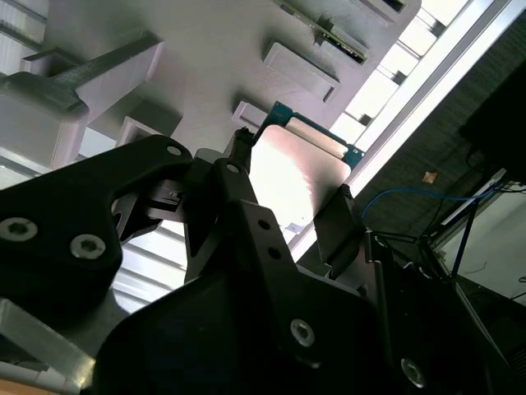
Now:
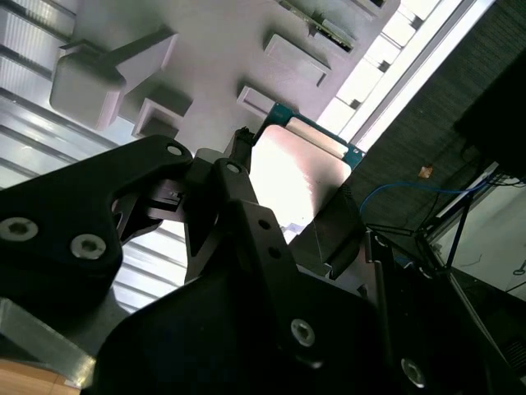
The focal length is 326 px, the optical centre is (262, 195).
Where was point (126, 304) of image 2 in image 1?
hidden
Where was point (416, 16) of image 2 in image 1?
[437, 22]
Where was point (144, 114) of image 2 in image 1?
[125, 133]
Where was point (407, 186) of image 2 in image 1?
[410, 191]
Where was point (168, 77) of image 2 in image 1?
[153, 91]
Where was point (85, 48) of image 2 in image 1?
[57, 59]
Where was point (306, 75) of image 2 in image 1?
[311, 88]
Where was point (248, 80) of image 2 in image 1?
[245, 93]
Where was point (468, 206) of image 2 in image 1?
[474, 213]
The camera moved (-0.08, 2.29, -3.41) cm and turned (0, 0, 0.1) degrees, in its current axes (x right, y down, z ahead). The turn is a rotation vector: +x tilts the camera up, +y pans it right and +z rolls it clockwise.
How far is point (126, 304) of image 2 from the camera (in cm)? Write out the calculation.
In image 1: hidden, so can't triangulate
Estimated depth ≈ 46.5 cm
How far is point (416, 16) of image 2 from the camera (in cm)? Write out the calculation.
In image 1: (437, 22)
Lens distortion: small
Corrected for the turn = (437, 22) rotated by (0, 0, -0.1) degrees = (437, 22)
Parallax in x = 437 - 416 = 21 px
Pixels from centre = 437 - 262 = 175 px
Depth = (focal length * move right - pixels from centre * move ahead) / parallax = (326 * (-0.08) - 175 * (-3.41)) / 21 = (-26.08 - (-596.75)) / 21 = 570.67 / 21 = 27.2 cm
